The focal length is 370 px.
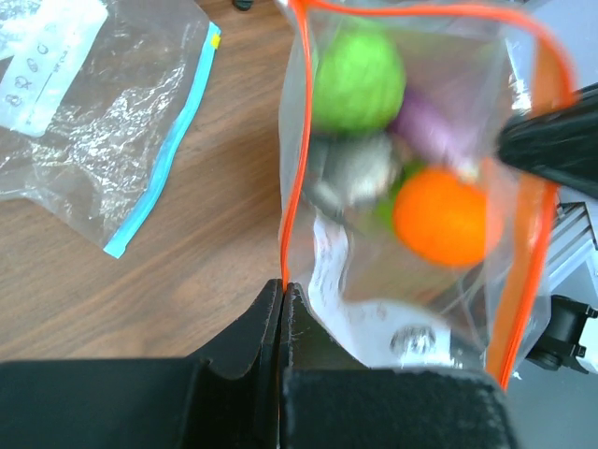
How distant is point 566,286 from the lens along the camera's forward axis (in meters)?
0.643

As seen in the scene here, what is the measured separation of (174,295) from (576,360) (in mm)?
454

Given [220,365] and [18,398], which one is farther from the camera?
[220,365]

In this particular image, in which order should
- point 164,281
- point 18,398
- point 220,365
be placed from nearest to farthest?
1. point 18,398
2. point 220,365
3. point 164,281

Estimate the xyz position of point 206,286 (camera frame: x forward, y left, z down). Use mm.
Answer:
(391, 105, 63)

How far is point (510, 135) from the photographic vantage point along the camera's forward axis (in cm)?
11.6

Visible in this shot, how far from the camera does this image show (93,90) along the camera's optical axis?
1.013 feet

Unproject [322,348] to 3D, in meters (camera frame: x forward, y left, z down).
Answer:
(0.081, -0.004, 0.027)

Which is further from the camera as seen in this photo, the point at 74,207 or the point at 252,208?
the point at 252,208

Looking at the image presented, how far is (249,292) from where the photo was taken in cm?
41.1

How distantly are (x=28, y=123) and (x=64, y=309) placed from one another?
0.168m

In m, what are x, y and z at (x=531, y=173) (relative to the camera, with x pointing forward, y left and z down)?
(0.119, -0.075, -0.018)

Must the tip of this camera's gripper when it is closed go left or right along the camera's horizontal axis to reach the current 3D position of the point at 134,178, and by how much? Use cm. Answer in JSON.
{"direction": "left", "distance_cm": 15.5}

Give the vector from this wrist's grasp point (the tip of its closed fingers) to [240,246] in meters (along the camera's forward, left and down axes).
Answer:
(0.258, 0.064, -0.003)

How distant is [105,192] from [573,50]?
0.684m

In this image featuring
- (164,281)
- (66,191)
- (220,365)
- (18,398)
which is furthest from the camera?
(164,281)

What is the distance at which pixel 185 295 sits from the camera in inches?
15.07

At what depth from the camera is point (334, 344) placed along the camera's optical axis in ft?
0.273

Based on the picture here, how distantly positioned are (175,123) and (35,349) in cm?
24.6

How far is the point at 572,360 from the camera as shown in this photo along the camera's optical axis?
0.416m

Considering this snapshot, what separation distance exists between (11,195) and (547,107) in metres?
0.365

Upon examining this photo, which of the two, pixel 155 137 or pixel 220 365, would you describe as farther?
pixel 155 137

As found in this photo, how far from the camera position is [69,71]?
0.293m

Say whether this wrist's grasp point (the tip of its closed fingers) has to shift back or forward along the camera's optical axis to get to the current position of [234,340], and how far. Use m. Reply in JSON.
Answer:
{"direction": "back", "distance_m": 0.063}

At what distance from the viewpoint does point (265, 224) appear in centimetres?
41.8

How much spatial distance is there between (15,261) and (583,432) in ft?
2.973

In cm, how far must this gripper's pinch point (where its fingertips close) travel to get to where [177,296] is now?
26.7
